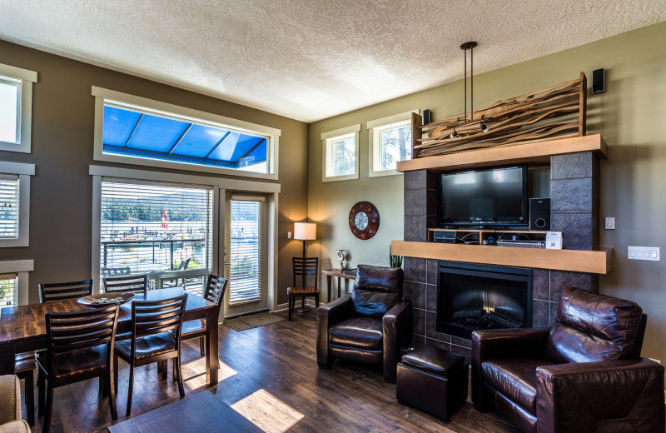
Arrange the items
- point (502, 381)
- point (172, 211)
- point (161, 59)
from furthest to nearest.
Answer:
point (172, 211) > point (161, 59) > point (502, 381)

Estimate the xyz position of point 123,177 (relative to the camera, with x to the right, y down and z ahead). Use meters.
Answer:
(-2.57, -0.47, 4.11)

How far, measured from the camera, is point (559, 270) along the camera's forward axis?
304 centimetres

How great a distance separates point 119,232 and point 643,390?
5064mm

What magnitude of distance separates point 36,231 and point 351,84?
3950 mm

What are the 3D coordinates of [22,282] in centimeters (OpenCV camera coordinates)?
(-320, 68, 345)

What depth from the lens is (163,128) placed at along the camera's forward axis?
15.0 ft

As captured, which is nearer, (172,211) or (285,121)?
(172,211)

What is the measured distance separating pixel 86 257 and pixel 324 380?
3022 millimetres

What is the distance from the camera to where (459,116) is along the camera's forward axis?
3.98 meters

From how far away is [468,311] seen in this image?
3.76 m

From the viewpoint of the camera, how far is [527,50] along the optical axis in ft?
11.4

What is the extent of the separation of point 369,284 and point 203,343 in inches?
79.8

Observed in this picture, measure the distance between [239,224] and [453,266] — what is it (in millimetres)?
3334

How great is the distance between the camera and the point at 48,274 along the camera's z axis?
3.61 metres

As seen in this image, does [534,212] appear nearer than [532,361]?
No

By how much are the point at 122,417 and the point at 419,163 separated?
12.2 feet

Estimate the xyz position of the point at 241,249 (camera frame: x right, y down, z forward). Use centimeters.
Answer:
(-148, 53, 544)

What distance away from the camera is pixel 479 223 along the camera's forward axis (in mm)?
3768

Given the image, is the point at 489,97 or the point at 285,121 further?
the point at 285,121

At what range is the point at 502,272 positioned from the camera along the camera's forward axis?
3434 millimetres

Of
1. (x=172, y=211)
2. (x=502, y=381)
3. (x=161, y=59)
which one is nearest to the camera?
(x=502, y=381)

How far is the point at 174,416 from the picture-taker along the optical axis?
195cm
